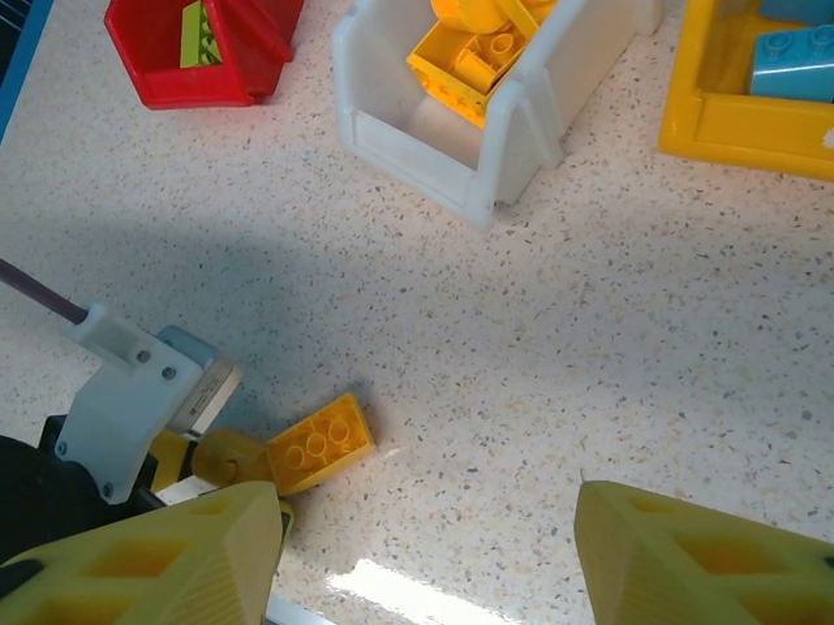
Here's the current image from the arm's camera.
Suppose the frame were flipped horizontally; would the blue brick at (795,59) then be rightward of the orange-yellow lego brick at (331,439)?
No

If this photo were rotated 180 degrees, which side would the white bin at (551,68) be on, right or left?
Left

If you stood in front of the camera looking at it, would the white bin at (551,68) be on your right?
No

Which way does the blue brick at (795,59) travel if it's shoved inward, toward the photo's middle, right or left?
Left

